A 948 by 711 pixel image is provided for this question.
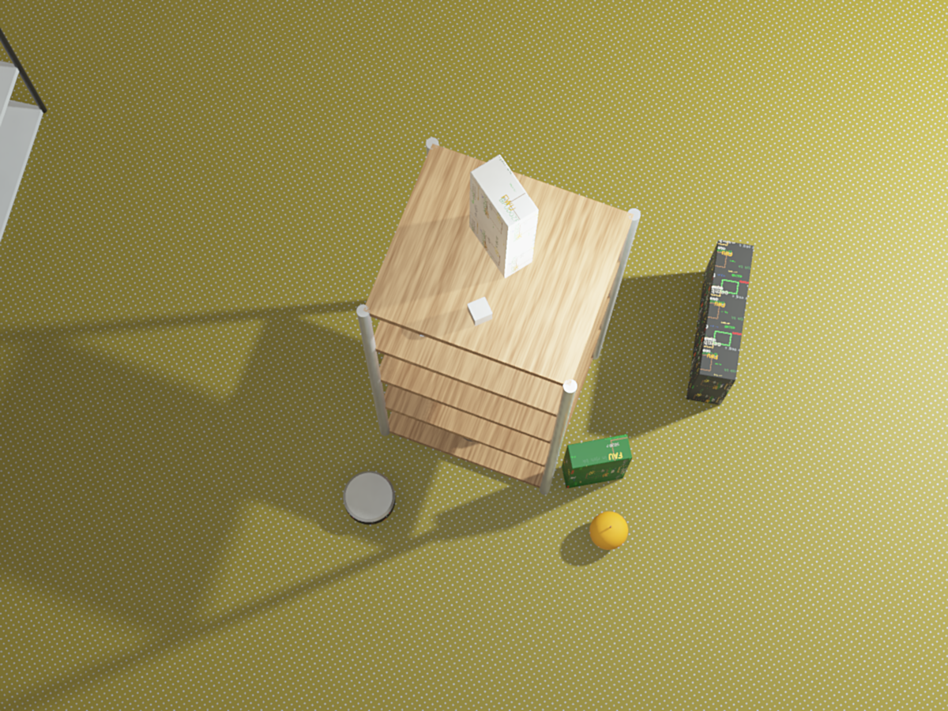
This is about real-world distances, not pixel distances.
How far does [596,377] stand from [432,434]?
296 mm

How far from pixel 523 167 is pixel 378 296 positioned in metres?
0.84

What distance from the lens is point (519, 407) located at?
2.44 meters

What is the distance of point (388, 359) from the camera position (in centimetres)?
246.3

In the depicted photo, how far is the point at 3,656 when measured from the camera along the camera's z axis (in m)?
2.67

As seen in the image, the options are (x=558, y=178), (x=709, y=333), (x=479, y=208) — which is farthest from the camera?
(x=558, y=178)

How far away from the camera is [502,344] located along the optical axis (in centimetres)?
213.1

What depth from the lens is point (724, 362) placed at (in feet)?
8.71

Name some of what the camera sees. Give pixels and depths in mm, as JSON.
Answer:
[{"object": "box", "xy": [502, 216], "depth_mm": 1979}, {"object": "cube", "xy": [479, 311], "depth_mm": 2118}]

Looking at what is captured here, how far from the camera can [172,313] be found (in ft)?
9.31

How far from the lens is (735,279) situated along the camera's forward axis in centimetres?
269.4

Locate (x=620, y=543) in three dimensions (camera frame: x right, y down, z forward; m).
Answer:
(0.238, 0.304, 2.693)

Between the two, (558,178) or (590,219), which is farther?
(558,178)

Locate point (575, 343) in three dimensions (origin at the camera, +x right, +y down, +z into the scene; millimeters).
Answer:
(130, -16, 2133)

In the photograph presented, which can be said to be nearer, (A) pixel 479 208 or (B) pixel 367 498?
(A) pixel 479 208

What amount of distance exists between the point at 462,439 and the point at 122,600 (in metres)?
0.61

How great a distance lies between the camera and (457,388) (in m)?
2.45

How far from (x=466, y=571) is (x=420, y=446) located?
22.3 centimetres
